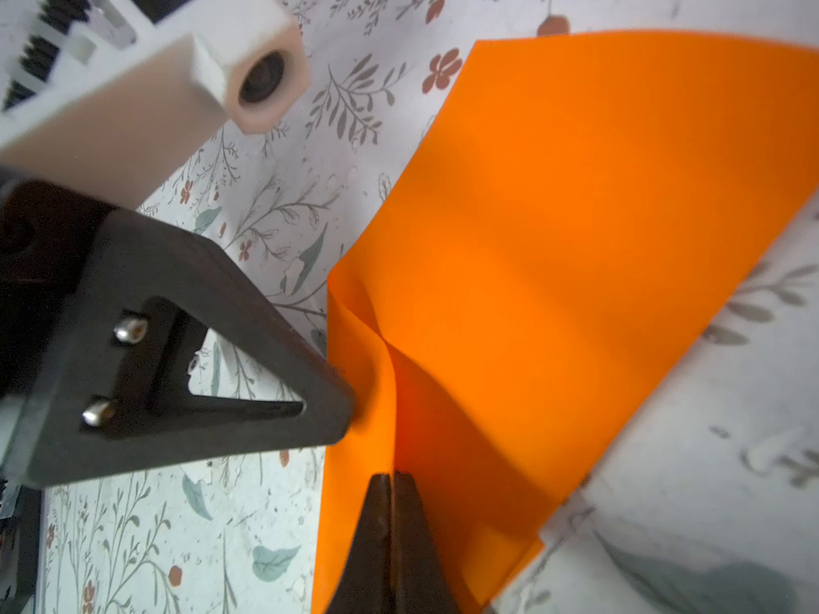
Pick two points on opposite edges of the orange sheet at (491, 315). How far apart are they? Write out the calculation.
True size ≈ 16.4 cm
Endpoints: (318, 538), (710, 35)
Apparent size = sqrt((710 - 318)^2 + (538 - 35)^2) = 638 px
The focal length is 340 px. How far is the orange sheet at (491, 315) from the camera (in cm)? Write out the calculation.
Distance = focal length * true size / apparent size = 340 * 16.4 / 638 = 8.7 cm
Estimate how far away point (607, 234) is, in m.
0.081
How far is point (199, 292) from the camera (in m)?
0.090
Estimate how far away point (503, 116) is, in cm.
10.5
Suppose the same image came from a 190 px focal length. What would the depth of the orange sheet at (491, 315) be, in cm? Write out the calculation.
Distance = focal length * true size / apparent size = 190 * 16.4 / 638 = 4.9 cm
